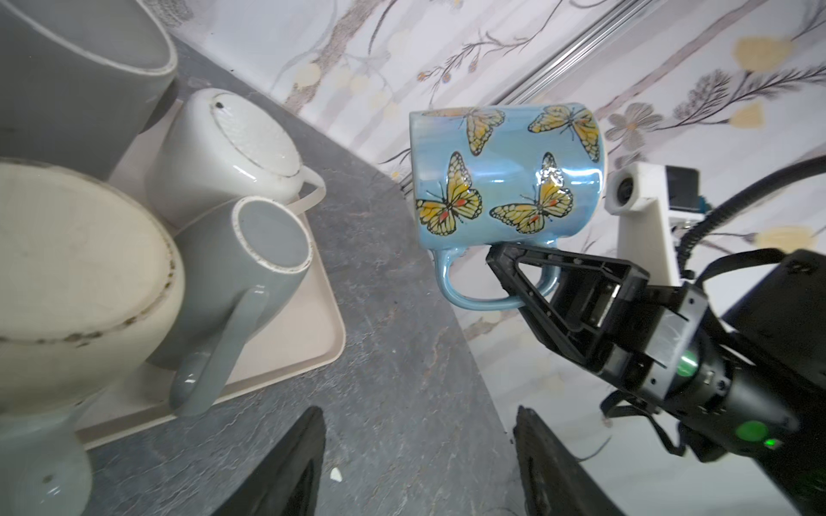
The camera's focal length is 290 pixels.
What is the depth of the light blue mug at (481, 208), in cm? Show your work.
Real size ≈ 10.6 cm
Edge pixels: (416, 212), (597, 203)
Apparent size = sqrt((597 - 416)^2 + (212 - 203)^2) = 181 px
Distance = focal length * real size / apparent size = 290 * 10.6 / 181 = 17.0 cm
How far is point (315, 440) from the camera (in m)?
0.09
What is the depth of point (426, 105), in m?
0.67
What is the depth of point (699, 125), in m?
0.57
